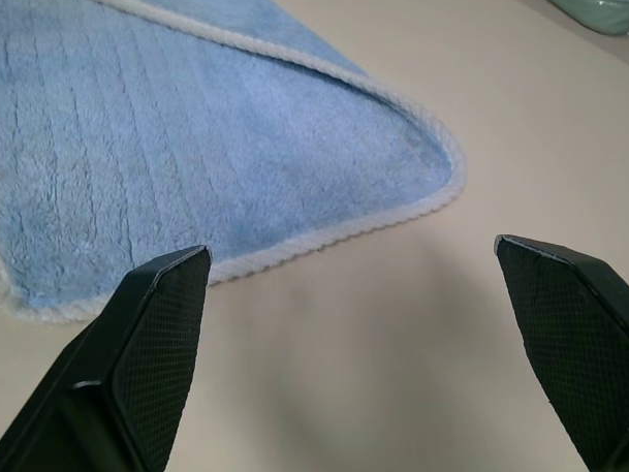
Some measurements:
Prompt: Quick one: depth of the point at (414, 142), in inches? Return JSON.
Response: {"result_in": 8.8}

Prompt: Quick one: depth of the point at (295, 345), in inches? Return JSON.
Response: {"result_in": 5.8}

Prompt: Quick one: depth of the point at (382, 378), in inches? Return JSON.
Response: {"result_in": 5.6}

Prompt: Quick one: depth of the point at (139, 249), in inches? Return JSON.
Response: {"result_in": 6.2}

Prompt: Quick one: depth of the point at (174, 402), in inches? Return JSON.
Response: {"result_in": 3.0}

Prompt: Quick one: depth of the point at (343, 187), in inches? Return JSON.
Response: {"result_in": 7.7}

